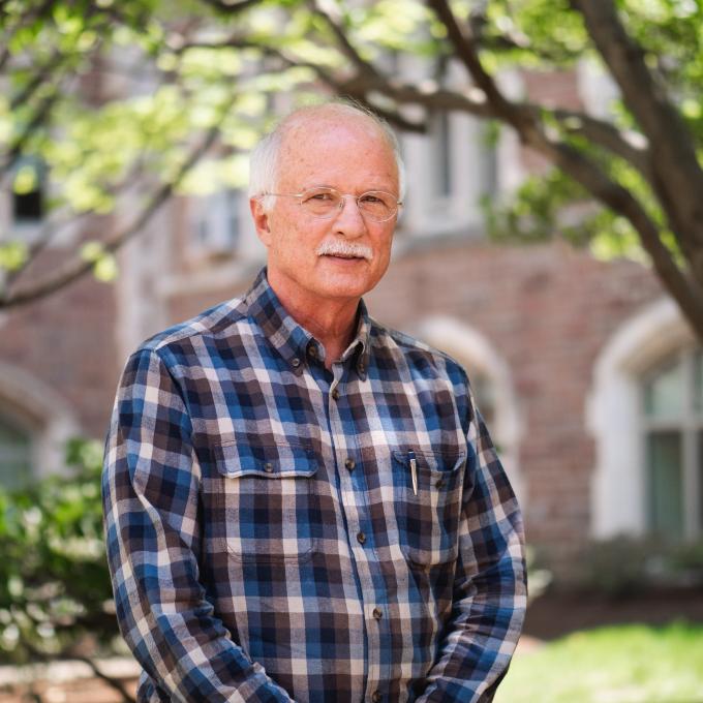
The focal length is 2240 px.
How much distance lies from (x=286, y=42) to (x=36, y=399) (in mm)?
19053

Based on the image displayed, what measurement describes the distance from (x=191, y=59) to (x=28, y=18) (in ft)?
16.1

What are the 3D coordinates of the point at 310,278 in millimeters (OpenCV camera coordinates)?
(-77, -138, 4245)

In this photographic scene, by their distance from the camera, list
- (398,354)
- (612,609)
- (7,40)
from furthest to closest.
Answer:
(612,609) → (7,40) → (398,354)

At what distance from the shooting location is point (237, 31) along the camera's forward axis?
14.4 meters

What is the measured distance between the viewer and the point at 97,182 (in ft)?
48.9

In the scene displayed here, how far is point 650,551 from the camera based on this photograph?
68.5 feet

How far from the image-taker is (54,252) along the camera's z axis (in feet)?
102

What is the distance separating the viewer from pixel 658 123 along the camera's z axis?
8.32m

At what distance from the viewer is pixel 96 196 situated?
44.7 feet

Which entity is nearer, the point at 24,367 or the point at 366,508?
the point at 366,508

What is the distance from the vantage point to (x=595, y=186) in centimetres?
882

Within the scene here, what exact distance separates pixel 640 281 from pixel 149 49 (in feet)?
40.8

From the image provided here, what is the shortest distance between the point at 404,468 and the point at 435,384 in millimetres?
332

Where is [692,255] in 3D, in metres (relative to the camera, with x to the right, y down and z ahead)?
(1.28, -0.36, 8.41)

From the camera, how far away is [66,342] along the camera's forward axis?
31.2m

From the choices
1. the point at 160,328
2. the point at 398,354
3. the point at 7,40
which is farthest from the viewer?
the point at 160,328

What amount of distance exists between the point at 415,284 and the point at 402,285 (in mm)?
277

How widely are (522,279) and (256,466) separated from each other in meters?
19.8

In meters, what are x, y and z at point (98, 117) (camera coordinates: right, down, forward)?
(-1.58, -1.47, 14.06)

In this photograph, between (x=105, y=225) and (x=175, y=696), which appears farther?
(x=105, y=225)

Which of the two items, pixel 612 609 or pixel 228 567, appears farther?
pixel 612 609

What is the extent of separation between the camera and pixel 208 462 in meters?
4.00
